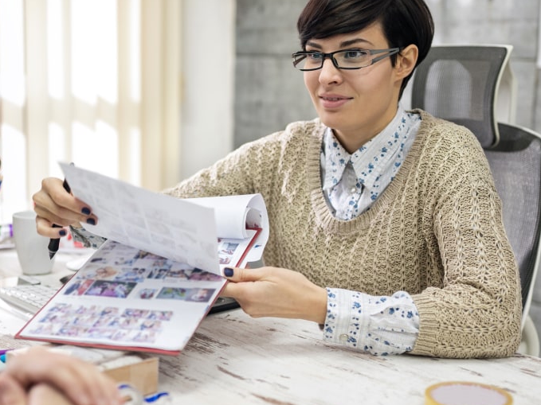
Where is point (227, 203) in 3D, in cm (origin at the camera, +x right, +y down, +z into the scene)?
(-7, 0, 131)

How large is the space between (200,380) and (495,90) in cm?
99

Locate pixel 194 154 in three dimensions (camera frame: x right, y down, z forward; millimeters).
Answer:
(-364, -227, 3647)

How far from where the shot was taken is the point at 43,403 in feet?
2.51

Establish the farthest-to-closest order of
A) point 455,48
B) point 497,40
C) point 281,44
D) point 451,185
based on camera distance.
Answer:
1. point 281,44
2. point 497,40
3. point 455,48
4. point 451,185

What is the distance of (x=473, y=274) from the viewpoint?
128cm

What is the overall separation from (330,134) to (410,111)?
0.17 m

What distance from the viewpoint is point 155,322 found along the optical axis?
1142 millimetres

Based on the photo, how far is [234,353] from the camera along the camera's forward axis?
120 cm

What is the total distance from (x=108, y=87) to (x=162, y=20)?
406mm

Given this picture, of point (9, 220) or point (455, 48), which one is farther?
point (9, 220)

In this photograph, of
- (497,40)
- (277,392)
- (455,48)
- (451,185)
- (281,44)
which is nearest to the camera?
(277,392)

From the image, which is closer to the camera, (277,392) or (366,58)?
(277,392)

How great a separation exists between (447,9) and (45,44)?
1.53 m

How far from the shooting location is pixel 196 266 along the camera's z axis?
1.21m

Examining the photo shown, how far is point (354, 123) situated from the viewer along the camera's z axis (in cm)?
156

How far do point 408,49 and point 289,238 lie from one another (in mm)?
461

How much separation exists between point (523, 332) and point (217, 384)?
88cm

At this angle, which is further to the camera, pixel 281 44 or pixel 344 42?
pixel 281 44

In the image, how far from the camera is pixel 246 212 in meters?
1.30

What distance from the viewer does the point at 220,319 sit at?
1.37m

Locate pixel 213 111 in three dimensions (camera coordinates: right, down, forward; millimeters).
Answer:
(-269, -431, 3646)

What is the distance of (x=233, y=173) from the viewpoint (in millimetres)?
1748
